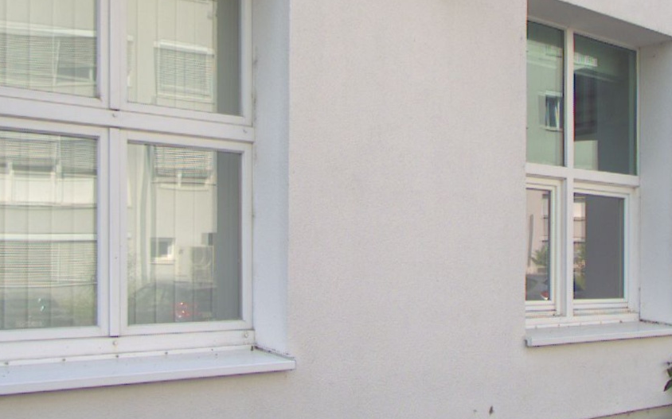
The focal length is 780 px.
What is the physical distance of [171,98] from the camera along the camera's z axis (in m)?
4.23

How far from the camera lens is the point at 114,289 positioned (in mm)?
3899

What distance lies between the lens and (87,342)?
140 inches

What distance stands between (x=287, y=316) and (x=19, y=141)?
154 cm

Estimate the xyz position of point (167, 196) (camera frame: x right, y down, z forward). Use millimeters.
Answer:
(-905, -65, 4176)

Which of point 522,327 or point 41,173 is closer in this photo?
point 41,173

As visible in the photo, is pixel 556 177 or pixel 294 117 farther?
pixel 556 177

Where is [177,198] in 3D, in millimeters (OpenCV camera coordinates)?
(-873, -59, 4275)

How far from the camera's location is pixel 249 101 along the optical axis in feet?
13.3

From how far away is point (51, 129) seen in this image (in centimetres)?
350

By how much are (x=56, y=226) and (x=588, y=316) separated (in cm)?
393

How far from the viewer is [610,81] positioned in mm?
6439

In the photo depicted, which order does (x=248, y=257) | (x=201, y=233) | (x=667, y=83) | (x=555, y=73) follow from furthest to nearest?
(x=667, y=83)
(x=555, y=73)
(x=201, y=233)
(x=248, y=257)

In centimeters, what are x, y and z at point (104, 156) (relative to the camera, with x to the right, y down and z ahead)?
(-109, -24, 366)

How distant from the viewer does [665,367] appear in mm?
5896

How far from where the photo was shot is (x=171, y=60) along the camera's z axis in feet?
13.8

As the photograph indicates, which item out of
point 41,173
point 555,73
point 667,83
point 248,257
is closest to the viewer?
point 41,173

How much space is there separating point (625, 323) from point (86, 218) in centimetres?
432

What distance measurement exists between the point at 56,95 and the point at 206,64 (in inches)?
40.4

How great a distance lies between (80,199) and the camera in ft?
12.3

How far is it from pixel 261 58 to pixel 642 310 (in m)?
3.79

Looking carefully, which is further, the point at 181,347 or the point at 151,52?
the point at 151,52

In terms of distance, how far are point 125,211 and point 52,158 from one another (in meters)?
0.44
